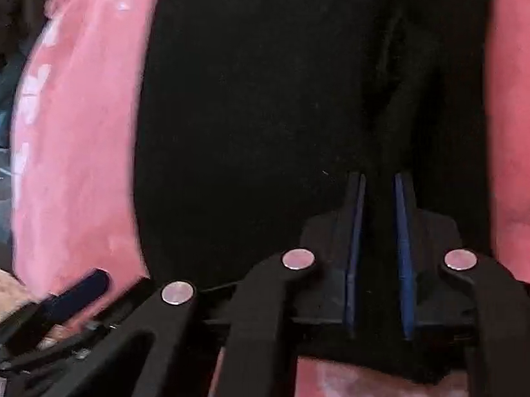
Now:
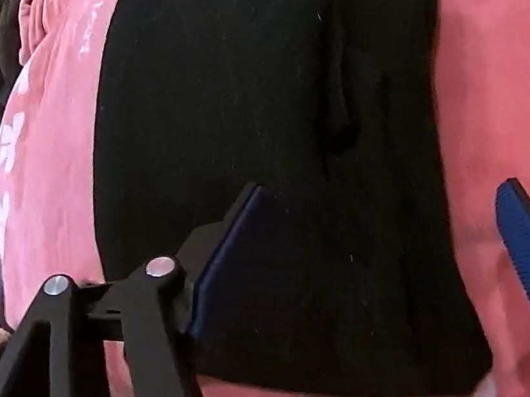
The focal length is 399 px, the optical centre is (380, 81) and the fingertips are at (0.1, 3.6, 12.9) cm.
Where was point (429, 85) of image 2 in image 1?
[481, 73]
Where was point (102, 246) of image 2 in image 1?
[140, 208]
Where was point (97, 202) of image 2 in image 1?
[137, 163]
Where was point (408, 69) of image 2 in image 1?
[464, 55]
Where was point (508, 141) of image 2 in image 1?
out of view
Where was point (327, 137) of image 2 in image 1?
[386, 112]
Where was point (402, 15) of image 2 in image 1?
[462, 1]
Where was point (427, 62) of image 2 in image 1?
[482, 50]
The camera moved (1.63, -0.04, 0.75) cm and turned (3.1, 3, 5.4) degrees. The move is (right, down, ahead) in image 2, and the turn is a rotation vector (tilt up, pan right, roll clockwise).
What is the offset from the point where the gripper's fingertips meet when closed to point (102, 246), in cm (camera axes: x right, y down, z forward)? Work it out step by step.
Match in image 1: (140, 208)
Lens distortion: too large to triangulate
Estimated depth ≈ 16.8 cm
Right of the camera ≈ -15.5 cm
Down from the camera ≈ 9.2 cm
From the fingertips = (right, down, depth) − fingertips = (-15.5, 9.2, 16.8) − (0.1, 3.6, 12.9) = (-15.6, 5.6, 3.9) cm
If I closed now, would that point be between the fingertips? no
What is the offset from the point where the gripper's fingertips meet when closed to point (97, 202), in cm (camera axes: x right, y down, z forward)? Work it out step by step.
Match in image 1: (137, 163)
Lens distortion: too large to triangulate
Estimated depth ≈ 18.0 cm
Right of the camera ≈ -16.4 cm
Down from the camera ≈ 7.0 cm
From the fingertips = (right, down, depth) − fingertips = (-16.4, 7.0, 18.0) − (0.1, 3.6, 12.9) = (-16.5, 3.4, 5.1) cm
If I closed now, would that point be between the fingertips? no
